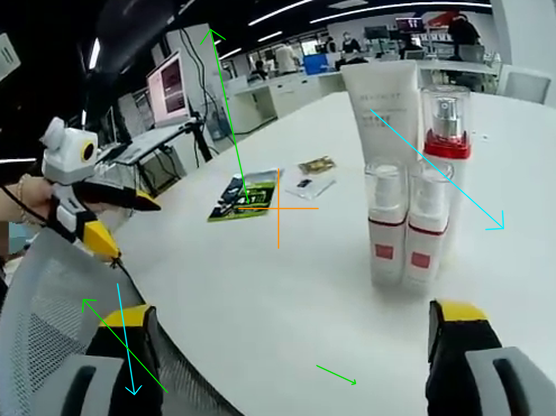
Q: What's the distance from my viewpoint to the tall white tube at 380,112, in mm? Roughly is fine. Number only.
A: 161
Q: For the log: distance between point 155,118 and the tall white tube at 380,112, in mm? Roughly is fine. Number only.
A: 962
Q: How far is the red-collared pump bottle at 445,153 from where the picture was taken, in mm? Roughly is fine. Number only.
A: 135
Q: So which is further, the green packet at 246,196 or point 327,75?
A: point 327,75
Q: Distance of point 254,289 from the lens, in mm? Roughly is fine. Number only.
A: 252
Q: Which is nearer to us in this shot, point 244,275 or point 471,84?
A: point 244,275
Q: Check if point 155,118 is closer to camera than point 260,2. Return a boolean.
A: true
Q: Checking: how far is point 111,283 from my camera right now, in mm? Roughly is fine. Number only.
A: 298
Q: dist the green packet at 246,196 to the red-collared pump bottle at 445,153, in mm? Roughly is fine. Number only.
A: 342
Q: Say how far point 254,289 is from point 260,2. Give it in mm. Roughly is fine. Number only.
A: 5101
